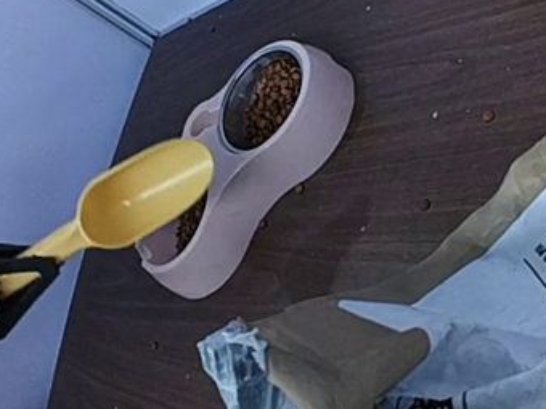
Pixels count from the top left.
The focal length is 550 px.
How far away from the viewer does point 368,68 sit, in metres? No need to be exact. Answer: 0.52
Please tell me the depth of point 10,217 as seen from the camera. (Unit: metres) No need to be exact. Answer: 0.80
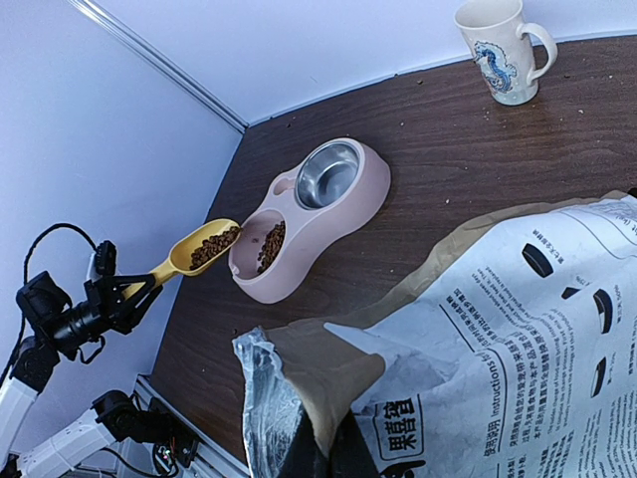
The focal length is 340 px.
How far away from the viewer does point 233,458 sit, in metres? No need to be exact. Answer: 0.42
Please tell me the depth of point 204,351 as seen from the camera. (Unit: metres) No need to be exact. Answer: 0.57
